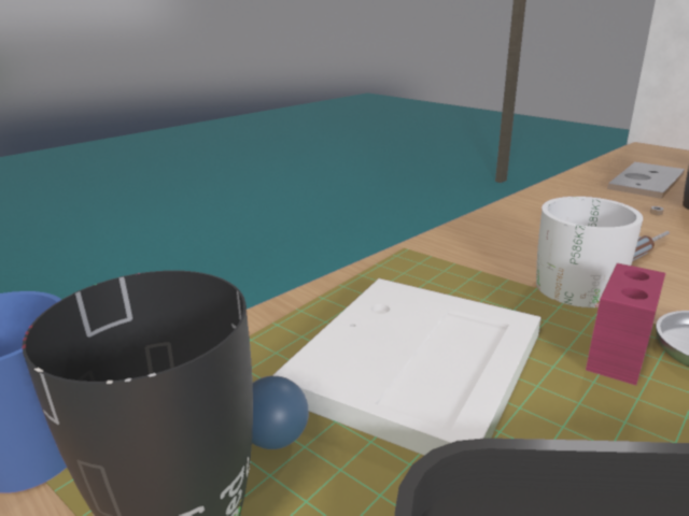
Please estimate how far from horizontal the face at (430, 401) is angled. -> 0°
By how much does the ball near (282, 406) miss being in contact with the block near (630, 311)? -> 204 millimeters
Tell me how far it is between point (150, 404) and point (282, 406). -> 120 millimeters
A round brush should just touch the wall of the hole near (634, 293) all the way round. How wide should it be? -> 17 millimeters
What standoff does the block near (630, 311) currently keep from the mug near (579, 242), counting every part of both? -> 31 millimeters
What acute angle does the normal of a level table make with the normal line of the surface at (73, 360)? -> 88°
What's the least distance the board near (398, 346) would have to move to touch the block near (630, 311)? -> 40 millimeters
